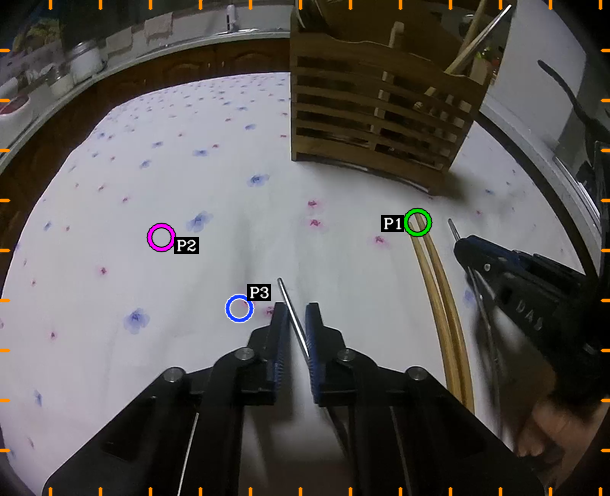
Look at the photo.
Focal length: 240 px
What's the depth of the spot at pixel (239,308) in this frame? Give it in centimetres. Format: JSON {"result_cm": 12.6}
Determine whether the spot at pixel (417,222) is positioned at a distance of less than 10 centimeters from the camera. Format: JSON {"result": false}
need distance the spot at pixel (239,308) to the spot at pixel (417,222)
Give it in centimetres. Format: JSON {"result_cm": 14.5}
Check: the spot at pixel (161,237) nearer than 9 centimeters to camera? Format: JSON {"result": false}
